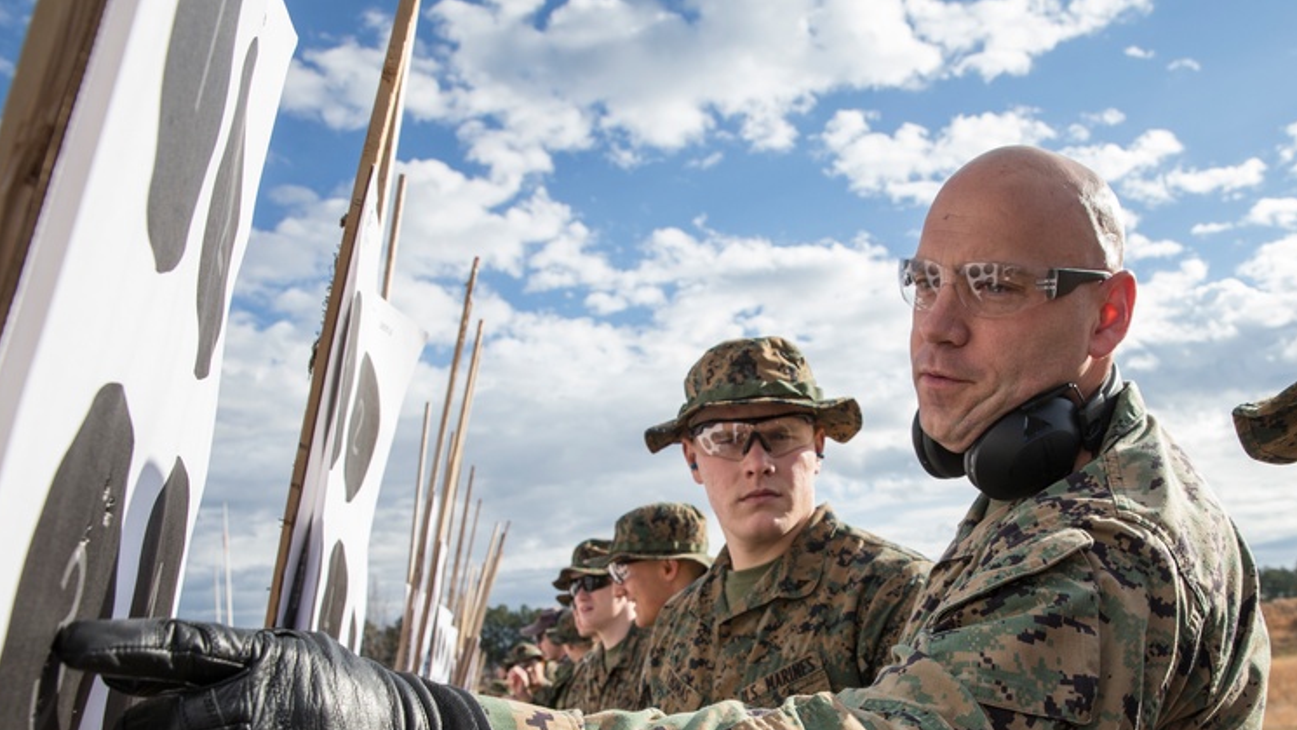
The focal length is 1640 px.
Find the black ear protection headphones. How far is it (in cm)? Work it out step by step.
Pixel: (1026, 441)
Endpoints: (930, 474), (1113, 410)
Apparent size = √((1113 - 930)² + (474 - 410)²) = 194 px
Physical size ≈ 14.3 cm
Distance = focal length · physical size / apparent size = 1640 · 14.3 / 194 = 120.9 cm
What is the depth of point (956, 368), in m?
1.28
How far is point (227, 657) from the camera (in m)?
0.79
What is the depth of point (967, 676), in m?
0.94
